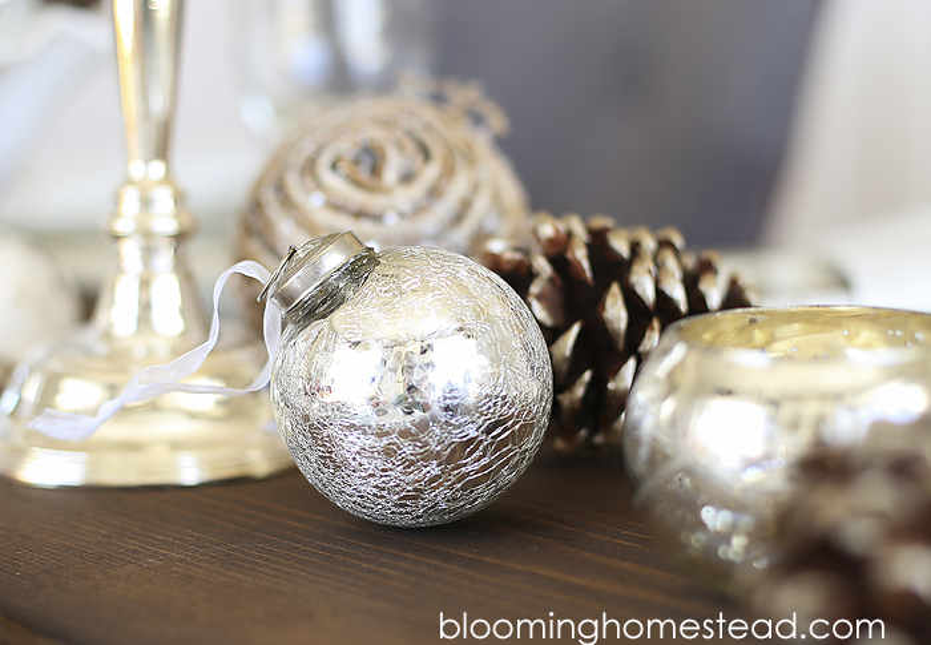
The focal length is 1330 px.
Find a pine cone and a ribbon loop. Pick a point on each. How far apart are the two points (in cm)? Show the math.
Pine cone: pixel (605, 309), depth ≈ 39.4 cm
Ribbon loop: pixel (169, 373), depth ≈ 38.6 cm
Gap across the image ≈ 12.9 cm
Depth gap = 39.4 - 38.6 = 0.8 cm
Distance = sqrt(gap across the image^2 + depth gap^2) = sqrt(12.9^2 + 0.8^2) = 12.9 cm
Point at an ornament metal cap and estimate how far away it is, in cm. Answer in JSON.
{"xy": [310, 267], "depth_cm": 35.2}
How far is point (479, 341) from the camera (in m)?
0.352
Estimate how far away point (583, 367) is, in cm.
40.9
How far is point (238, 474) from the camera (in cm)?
41.8
